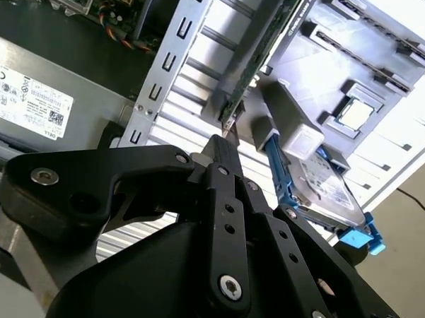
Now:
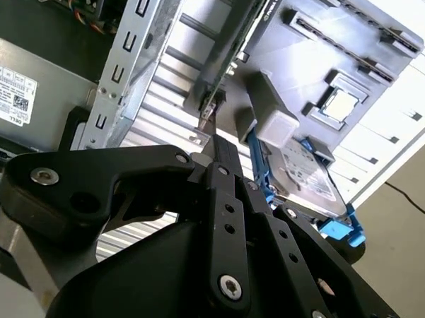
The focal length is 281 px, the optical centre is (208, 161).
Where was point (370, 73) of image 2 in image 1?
[387, 84]
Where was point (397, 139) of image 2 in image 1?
[410, 146]
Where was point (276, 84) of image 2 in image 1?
[293, 94]
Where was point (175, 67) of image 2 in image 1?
[194, 77]
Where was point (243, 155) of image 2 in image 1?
[260, 162]
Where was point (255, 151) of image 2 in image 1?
[274, 160]
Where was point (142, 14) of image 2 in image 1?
[183, 36]
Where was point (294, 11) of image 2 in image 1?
[314, 24]
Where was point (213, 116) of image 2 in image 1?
[234, 126]
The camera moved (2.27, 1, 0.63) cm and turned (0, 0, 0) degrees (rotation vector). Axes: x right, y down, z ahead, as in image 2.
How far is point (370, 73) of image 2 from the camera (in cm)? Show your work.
Match in image 1: (387, 84)
Lens distortion: small
With the camera's turn undone = (387, 84) rotated by (0, 0, 0) degrees = (387, 84)
Disparity in x = 387 − 370 = 17 px
Pixels from centre = 387 − 208 = 179 px
Depth = (focal length × move right − pixels from centre × move ahead) ÷ disparity = (281 × 2.27 − 179 × 0.63) ÷ 17 = (637.87 − 112.77) ÷ 17 = 525.1 ÷ 17 = 30.9 cm
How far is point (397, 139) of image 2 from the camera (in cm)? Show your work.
Match in image 1: (410, 146)
Lens distortion: small
With the camera's turn undone = (410, 146) rotated by (0, 0, 0) degrees = (410, 146)
Disparity in x = 410 − 397 = 13 px
Pixels from centre = 410 − 208 = 202 px
Depth = (focal length × move right − pixels from centre × move ahead) ÷ disparity = (281 × 2.27 − 202 × 0.63) ÷ 13 = (637.87 − 127.26) ÷ 13 = 510.61 ÷ 13 = 39.3 cm
